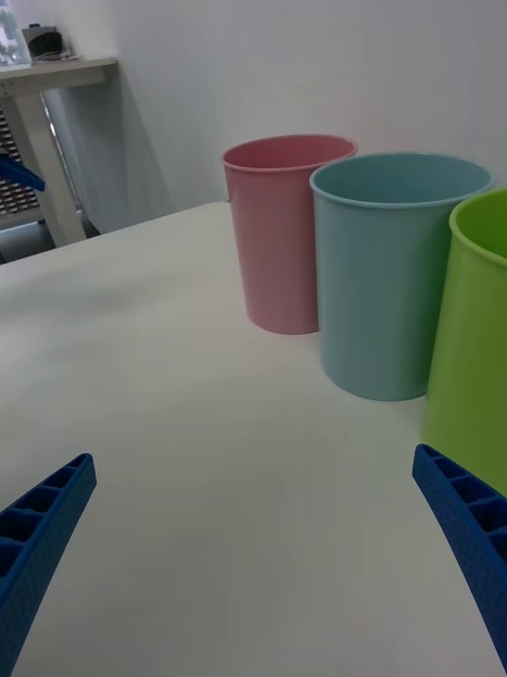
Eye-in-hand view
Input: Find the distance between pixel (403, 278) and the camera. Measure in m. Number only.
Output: 0.375
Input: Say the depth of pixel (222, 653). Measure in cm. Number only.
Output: 29.0
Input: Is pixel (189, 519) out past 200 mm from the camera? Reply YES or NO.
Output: YES
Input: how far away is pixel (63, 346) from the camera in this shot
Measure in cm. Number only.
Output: 61.7
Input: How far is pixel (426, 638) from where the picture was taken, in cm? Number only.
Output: 28.6
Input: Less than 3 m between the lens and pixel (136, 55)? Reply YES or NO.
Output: YES
